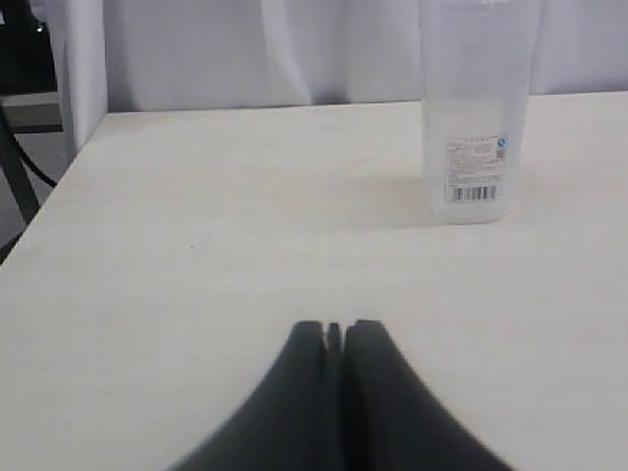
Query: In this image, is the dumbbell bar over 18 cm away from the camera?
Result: Not found.
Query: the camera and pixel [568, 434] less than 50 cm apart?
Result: Yep.
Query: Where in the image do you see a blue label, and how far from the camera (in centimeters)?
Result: Not found.
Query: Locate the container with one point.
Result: [479, 82]
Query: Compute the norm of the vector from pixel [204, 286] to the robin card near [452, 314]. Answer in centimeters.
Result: No robin card visible.
